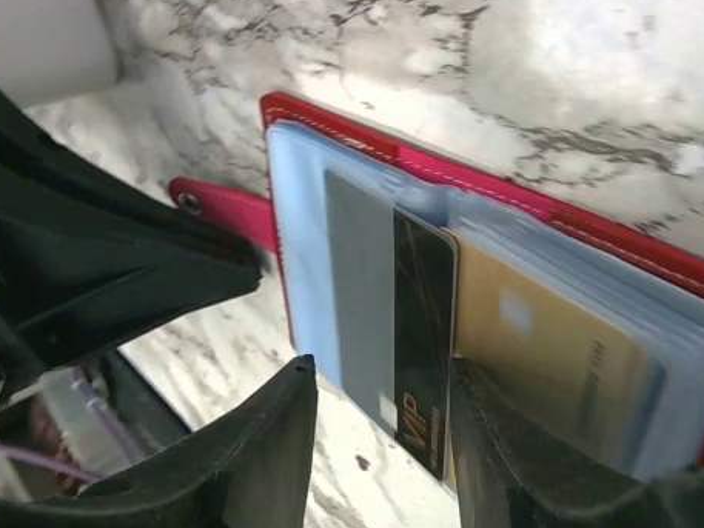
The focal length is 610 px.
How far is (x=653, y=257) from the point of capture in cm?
11.1

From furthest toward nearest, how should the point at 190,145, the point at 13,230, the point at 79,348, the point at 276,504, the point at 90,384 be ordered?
1. the point at 90,384
2. the point at 190,145
3. the point at 79,348
4. the point at 13,230
5. the point at 276,504

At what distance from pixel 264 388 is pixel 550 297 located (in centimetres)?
5.9

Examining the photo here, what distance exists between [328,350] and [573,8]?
0.134 meters

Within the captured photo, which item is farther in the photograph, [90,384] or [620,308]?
[90,384]

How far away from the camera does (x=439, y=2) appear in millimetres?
129

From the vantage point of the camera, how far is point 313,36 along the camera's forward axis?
0.165m

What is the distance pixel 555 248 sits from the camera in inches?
4.76

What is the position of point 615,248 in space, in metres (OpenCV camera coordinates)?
(0.053, -0.003, 0.117)

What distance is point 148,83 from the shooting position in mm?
253

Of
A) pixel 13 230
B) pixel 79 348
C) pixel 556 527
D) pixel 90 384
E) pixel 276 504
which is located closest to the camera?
pixel 556 527

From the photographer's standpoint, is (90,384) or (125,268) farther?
(90,384)

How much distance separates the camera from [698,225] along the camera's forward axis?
10.4 centimetres

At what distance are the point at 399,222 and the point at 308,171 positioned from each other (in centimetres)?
3.9

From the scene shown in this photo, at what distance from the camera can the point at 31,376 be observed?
0.213 meters

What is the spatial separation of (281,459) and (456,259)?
0.191ft

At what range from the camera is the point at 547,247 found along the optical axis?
0.399ft

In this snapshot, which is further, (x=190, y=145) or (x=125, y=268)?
(x=190, y=145)

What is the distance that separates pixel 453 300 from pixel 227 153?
12.2cm

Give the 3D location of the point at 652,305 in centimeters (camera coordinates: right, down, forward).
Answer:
(5.5, 0.8, 10.5)

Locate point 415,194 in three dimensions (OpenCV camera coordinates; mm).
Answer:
(15, -17, 145)

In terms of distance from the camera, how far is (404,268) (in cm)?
15.2

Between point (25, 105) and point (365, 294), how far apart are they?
0.163 metres
